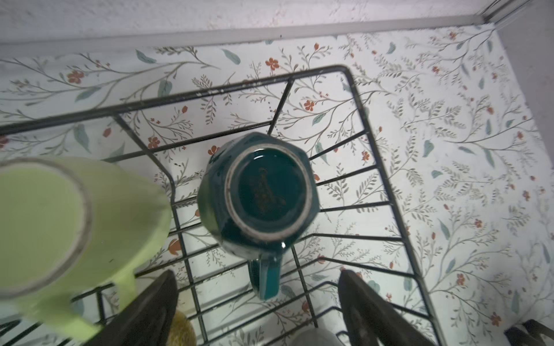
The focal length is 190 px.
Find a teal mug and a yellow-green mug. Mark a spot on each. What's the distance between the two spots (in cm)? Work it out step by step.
Teal mug: at (258, 202), depth ≈ 9.9 cm
Yellow-green mug: at (85, 215), depth ≈ 9.1 cm
Offset in the image plane ≈ 8.1 cm
Depth offset = 9.9 - 9.1 = 0.8 cm
Total distance = √(offset in the image plane² + depth offset²) = √(8.1² + 0.8²) = 8.1 cm
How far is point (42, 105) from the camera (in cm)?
21.1
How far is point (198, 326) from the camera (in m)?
0.20
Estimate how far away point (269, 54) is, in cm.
27.9
